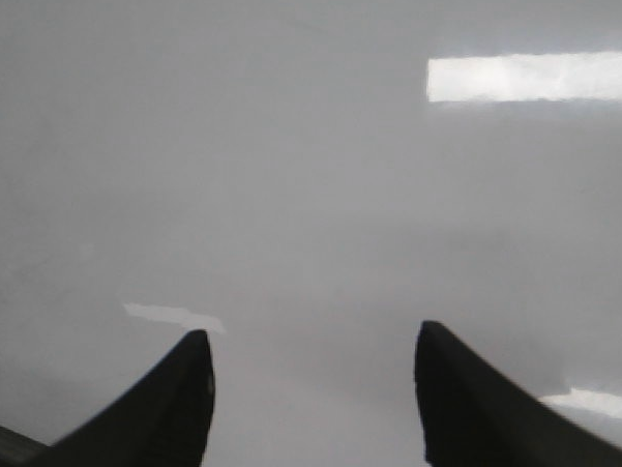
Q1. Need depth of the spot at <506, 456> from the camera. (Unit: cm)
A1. Approximately 7.0 cm.

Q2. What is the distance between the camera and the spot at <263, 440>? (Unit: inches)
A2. 12.7 in, roughly.

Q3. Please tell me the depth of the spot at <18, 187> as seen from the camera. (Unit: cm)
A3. It's roughly 39.8 cm from the lens.

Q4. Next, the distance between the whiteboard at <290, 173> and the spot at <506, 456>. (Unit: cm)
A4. Roughly 26.3 cm.

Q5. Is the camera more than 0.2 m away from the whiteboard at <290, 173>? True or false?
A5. true

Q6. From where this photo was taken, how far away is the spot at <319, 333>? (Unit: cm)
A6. It's roughly 32.1 cm from the lens.

